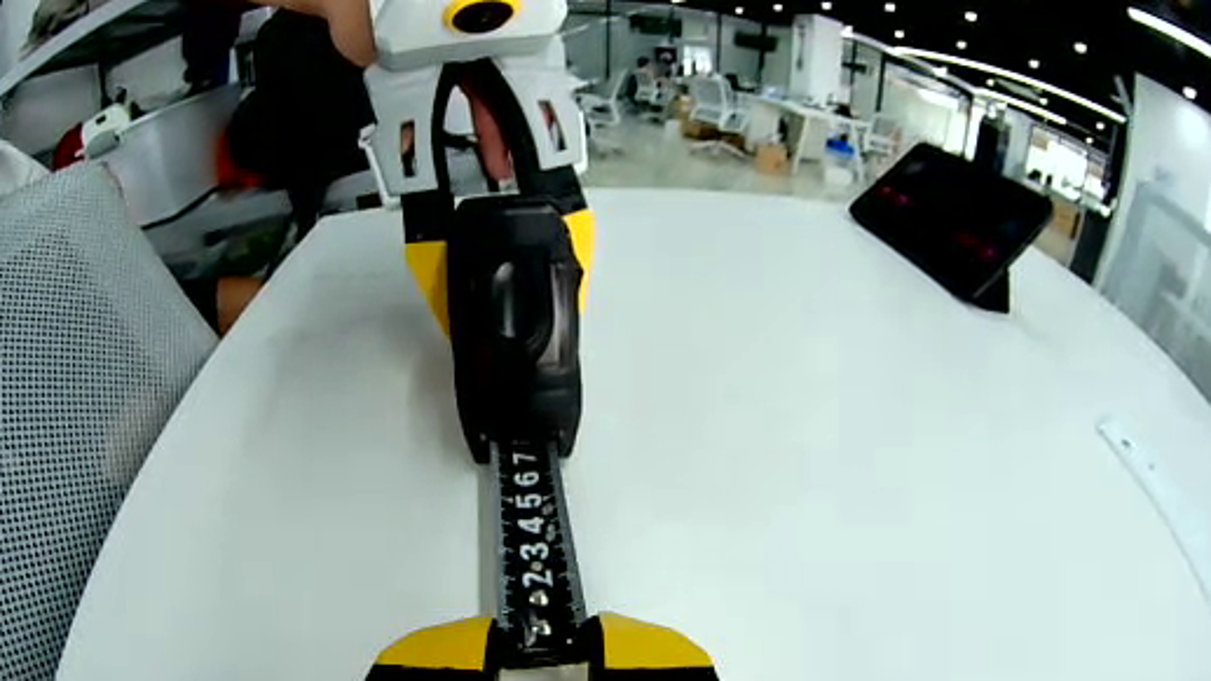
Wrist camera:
**Question:** Does a 1.3 inches opening suffice to grasp the dark numbered blade at pixel 542,607 across its width?
a) Yes
b) No
**Answer:** a

**Question:** What's the camera depth reading for the dark numbered blade at pixel 542,607?
a) 5 inches
b) 3 inches
c) 13 inches
d) 8 inches
**Answer:** a

